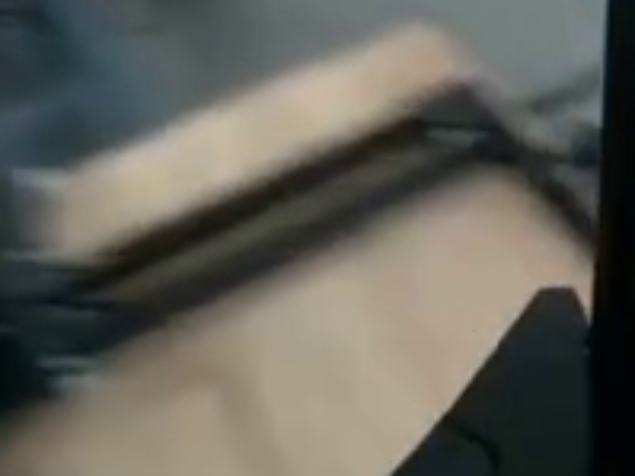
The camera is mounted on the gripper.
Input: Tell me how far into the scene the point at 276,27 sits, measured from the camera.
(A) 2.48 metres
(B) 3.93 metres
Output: A
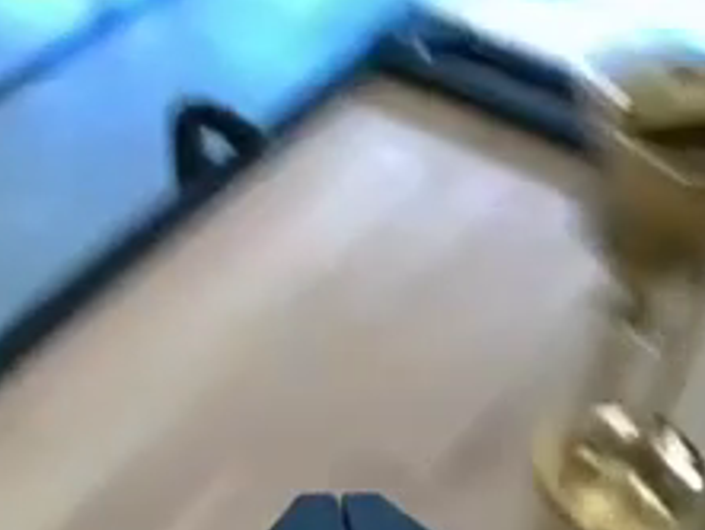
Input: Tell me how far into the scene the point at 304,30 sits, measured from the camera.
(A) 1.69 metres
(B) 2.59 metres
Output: B
